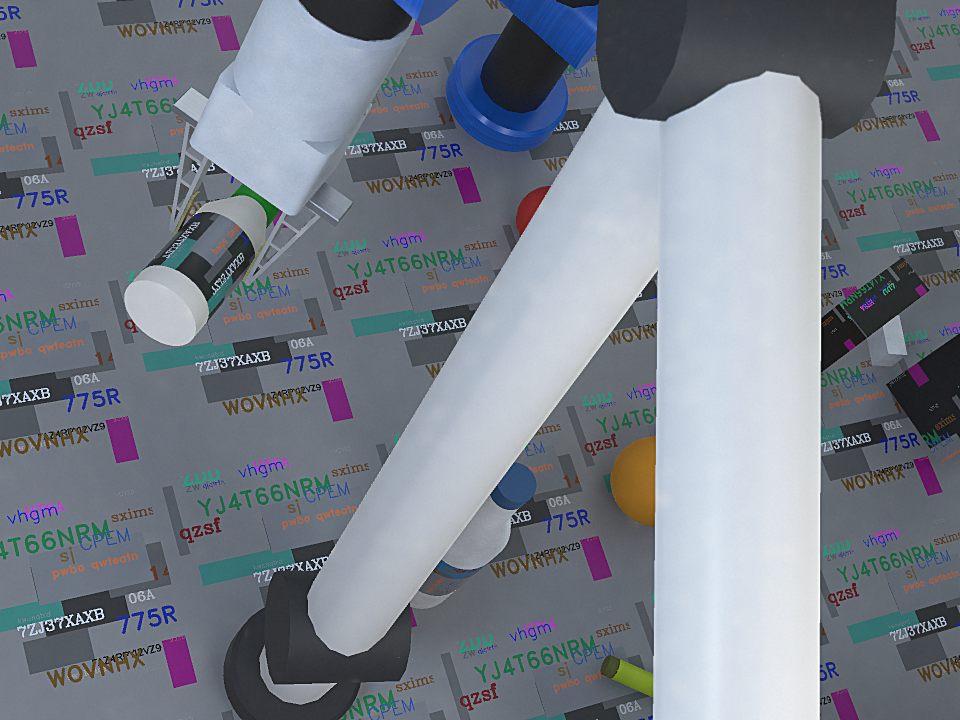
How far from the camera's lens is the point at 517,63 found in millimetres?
1441

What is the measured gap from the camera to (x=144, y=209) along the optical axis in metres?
1.369

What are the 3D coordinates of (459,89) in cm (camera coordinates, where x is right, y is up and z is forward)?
(-1.9, 25.5, 149.4)

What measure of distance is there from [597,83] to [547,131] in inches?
4.65

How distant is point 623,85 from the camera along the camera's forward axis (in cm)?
60.2

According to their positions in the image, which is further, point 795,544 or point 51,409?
point 51,409

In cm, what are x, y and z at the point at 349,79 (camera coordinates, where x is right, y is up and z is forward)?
(-6.7, 14.3, 80.7)

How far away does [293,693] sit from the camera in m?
1.178

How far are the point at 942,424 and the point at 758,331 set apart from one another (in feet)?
3.337

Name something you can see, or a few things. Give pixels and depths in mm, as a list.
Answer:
- bottle (199, 267): 935 mm

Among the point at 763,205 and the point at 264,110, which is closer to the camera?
the point at 763,205

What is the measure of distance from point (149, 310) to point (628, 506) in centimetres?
56.1

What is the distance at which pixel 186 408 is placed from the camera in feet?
4.295

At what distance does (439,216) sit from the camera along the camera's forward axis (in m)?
1.468

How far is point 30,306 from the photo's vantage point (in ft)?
4.262

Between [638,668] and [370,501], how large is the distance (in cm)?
47.1

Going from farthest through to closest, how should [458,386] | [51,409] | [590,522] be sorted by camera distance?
[590,522]
[51,409]
[458,386]

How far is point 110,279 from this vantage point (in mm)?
1332
